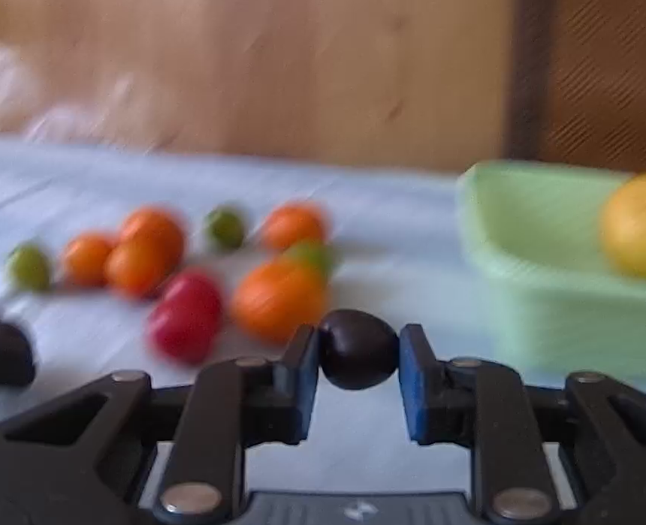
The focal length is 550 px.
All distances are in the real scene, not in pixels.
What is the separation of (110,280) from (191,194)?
17.1 cm

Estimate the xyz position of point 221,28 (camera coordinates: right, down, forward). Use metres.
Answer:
(-0.102, -0.228, 0.511)

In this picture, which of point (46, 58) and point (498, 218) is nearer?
point (498, 218)

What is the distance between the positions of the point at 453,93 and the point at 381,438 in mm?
353

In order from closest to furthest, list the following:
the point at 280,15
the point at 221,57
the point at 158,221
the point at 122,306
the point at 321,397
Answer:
the point at 321,397 → the point at 122,306 → the point at 158,221 → the point at 280,15 → the point at 221,57

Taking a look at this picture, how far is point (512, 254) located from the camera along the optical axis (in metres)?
0.340

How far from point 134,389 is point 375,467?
0.119 meters

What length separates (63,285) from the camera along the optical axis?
0.946 ft

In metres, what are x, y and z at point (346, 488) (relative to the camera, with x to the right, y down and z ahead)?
(0.007, 0.076, 0.177)

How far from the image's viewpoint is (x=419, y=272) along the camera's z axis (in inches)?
12.58

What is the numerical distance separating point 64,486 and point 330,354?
83 millimetres

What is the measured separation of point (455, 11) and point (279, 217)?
25.5 cm

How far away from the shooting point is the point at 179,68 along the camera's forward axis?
542 mm

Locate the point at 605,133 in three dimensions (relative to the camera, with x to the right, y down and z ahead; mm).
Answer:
(238, -105, 421)

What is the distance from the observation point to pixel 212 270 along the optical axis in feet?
1.032

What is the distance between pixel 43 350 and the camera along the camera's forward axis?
237 mm

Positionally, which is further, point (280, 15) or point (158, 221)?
point (280, 15)

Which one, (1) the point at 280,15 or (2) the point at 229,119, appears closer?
(1) the point at 280,15

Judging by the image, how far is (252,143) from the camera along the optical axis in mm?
549

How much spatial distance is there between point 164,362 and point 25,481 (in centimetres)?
18.1

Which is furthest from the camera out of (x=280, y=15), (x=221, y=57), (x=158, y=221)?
(x=221, y=57)

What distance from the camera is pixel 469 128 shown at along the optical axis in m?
0.475

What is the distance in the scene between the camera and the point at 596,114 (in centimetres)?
41.6
